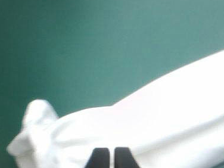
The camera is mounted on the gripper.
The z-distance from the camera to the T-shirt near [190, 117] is 14 inches.
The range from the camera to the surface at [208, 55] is 16 inches.
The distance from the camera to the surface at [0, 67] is 17 inches.
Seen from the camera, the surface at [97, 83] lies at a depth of 16 inches.
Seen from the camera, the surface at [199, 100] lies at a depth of 15 inches.
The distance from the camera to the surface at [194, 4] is 18 inches.
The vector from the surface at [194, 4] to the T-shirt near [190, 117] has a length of 8 inches.
